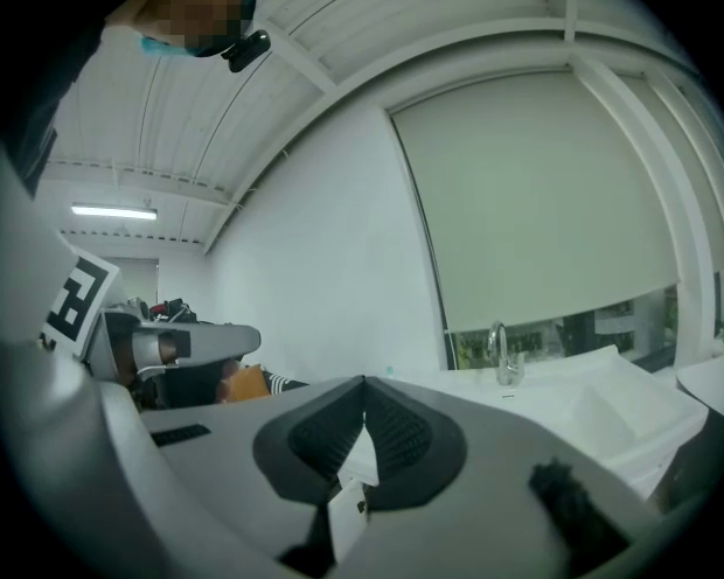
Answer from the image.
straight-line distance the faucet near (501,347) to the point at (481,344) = 28.0 cm
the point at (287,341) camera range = 128.2 cm
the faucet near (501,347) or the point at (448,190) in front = The faucet near (501,347)
